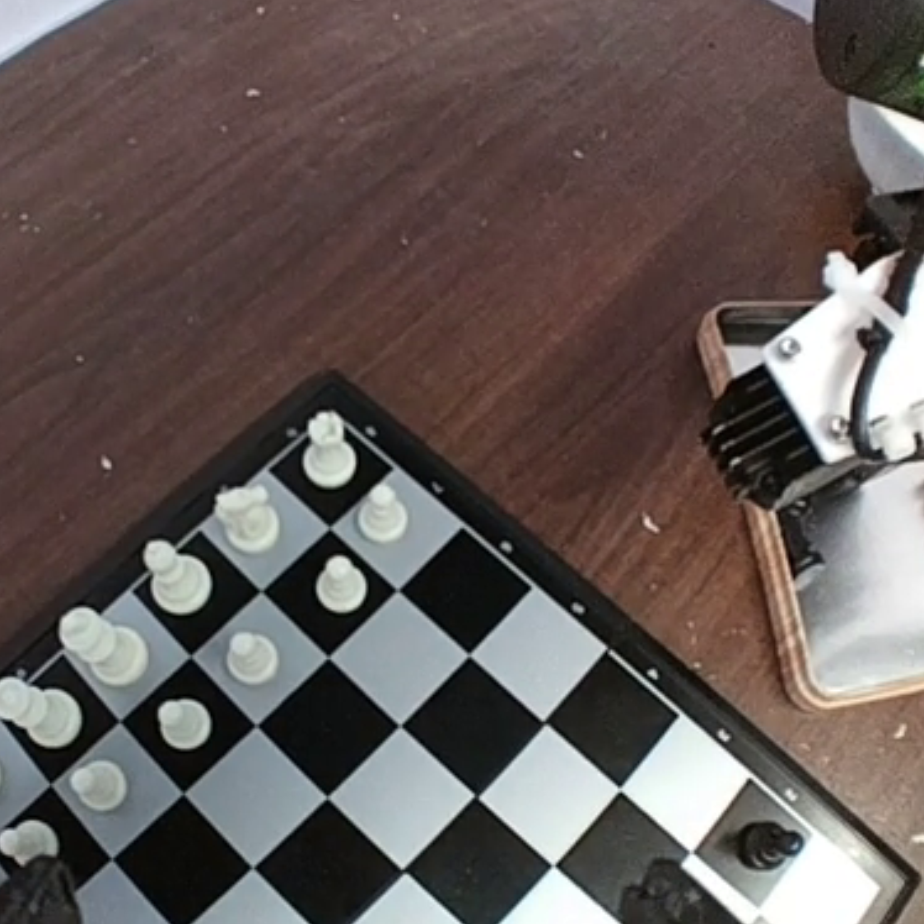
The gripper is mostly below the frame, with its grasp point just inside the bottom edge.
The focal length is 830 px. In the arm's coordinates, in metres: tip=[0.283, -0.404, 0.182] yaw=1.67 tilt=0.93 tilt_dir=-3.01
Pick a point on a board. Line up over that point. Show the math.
Board: at (401, 843)
Spot straight below the gripper: (373, 903)
Error right in the picture ≈ 0.009 m
Error up in the picture ≈ 0.019 m
Picture right, in the arm's axes = (cos(yaw), sin(yaw)) = (cos(1.67), sin(1.67)) = (-0.099, 0.995)
Picture up, in the arm's axes = (-sin(yaw), cos(yaw)) = (-0.995, -0.099)
Move = error right × picture right + error up × picture up = 0.009 × (-0.099, 0.995) + 0.019 × (-0.995, -0.099) = (-0.020, 0.007) m
Goal = tip + move = (0.283, -0.404) + (-0.020, 0.007) = (0.263, -0.397) m
Distance to move = √((-0.020)² + 0.007²) = 0.021 m
Lined up before the move (within 0.02 m)? 0.021 ≥ 0.02, so no
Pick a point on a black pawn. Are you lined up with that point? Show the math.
Black pawn: at (769, 843)
Spot straight below the gripper: (373, 903)
Error right in the picture ≈ 0.122 m
Error up in the picture ≈ 0.009 m
Picture right, in the arm's axes = (cos(yaw), sin(yaw)) = (cos(1.67), sin(1.67)) = (-0.099, 0.995)
Picture up, in the arm's axes = (-sin(yaw), cos(yaw)) = (-0.995, -0.099)
Move = error right × picture right + error up × picture up = 0.122 × (-0.099, 0.995) + 0.009 × (-0.995, -0.099) = (-0.021, 0.120) m
Goal = tip + move = (0.283, -0.404) + (-0.021, 0.120) = (0.262, -0.284) m
Distance to move = √((-0.021)² + 0.120²) = 0.122 m
Lined up (within 0.02 m)? 0.122 ≥ 0.02, so no
